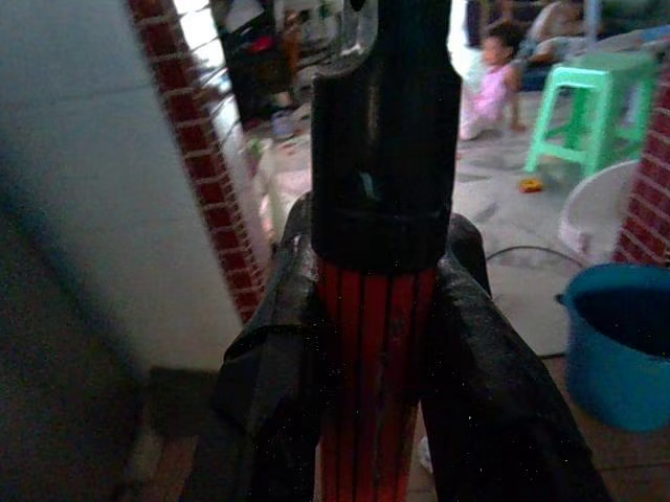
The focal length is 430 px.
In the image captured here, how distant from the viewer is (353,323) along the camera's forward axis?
0.220 feet

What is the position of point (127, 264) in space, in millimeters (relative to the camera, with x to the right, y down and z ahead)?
(-426, 32, 855)

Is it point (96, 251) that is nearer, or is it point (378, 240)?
point (378, 240)

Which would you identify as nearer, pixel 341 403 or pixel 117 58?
pixel 341 403

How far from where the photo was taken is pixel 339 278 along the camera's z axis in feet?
0.213

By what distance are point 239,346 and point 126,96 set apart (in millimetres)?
723

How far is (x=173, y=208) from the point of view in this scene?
30.54 inches

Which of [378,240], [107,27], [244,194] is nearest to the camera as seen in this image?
[378,240]

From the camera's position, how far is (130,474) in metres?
0.884

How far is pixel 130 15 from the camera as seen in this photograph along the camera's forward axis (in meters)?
0.599

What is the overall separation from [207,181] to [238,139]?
13.6 cm

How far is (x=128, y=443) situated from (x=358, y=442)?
3.235ft

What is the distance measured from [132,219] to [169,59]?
0.309 meters

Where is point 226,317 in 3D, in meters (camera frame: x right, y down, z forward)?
(-0.245, 0.151, 0.930)

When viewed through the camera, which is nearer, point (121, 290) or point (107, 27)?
point (107, 27)

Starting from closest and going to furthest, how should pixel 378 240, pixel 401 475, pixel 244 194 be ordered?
pixel 378 240 → pixel 401 475 → pixel 244 194

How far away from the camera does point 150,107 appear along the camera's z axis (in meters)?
0.670

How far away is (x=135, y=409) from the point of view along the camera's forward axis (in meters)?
0.927

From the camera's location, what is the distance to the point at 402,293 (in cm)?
6.4

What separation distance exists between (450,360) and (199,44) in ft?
2.395

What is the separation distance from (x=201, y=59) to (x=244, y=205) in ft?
0.862

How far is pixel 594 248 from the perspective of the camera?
1.248 m

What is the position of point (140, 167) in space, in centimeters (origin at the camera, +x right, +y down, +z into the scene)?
(-34.1, -13.8, 73.1)
